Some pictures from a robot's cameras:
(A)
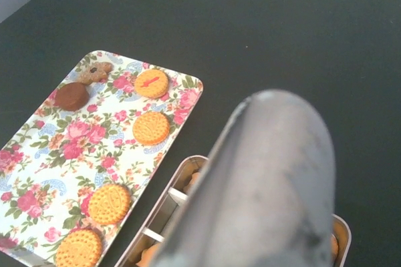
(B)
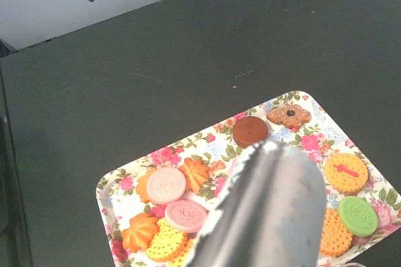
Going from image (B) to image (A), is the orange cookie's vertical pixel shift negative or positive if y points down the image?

negative

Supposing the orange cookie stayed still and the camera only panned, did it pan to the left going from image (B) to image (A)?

no

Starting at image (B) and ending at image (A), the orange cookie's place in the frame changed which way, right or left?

left

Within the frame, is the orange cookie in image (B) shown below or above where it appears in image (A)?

below

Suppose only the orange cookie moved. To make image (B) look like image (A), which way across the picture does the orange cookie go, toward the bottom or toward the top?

toward the top

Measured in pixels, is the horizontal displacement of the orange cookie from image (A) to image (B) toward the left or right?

right

